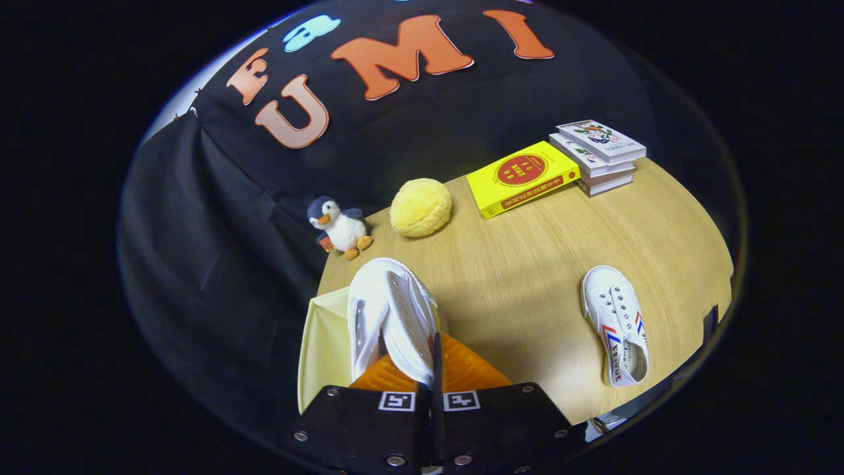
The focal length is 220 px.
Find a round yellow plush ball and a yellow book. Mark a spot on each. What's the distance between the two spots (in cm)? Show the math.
Round yellow plush ball: at (420, 210), depth ≈ 48.1 cm
Yellow book: at (535, 170), depth ≈ 43.8 cm
Difference across the image ≈ 29.1 cm
Depth difference = 48.1 - 43.8 = 4.3 cm
Total distance = √(difference across the image² + depth difference²) = √(29.1² + 4.3²) = 29.4 cm
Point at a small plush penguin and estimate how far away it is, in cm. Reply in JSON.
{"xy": [341, 223], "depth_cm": 59.3}
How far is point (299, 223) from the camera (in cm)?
90.8
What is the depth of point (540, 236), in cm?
39.7
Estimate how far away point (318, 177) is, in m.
0.753
